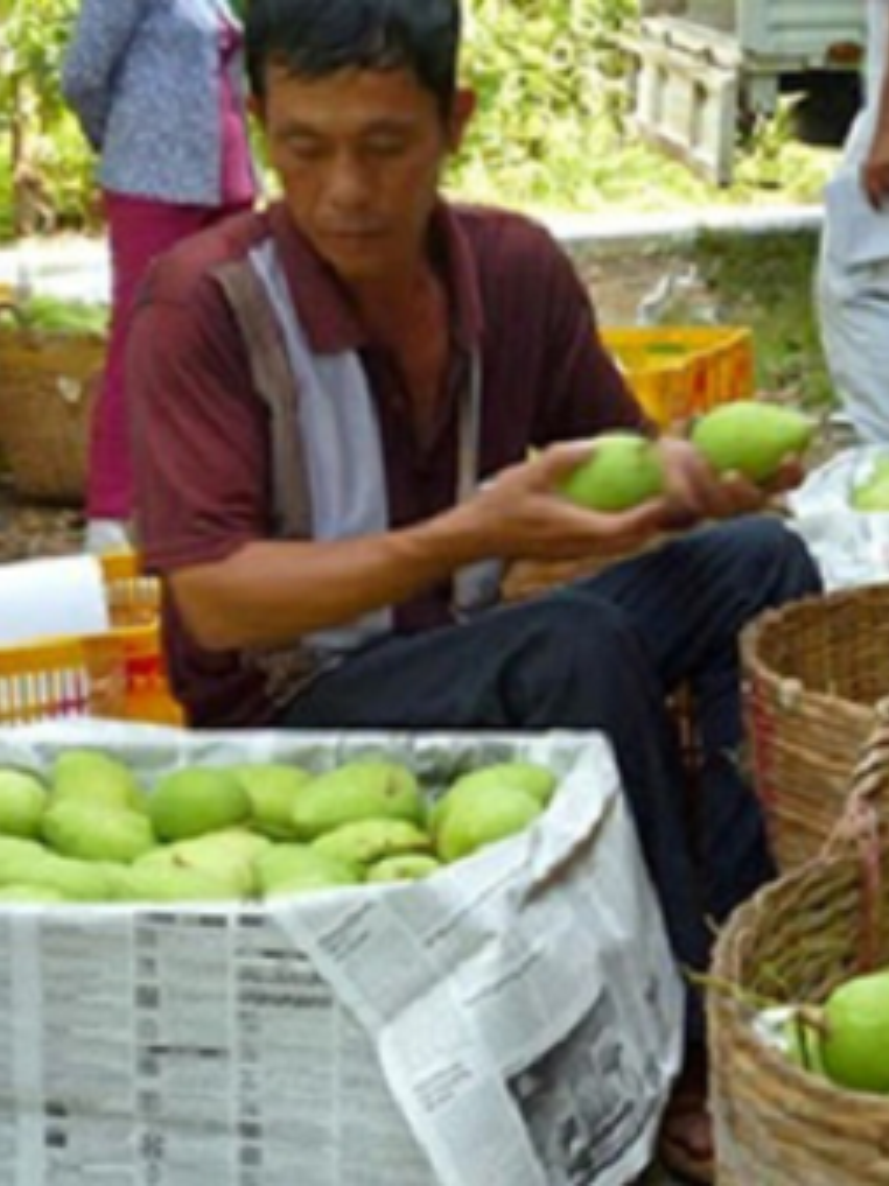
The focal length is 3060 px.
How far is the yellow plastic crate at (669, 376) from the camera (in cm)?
697.7
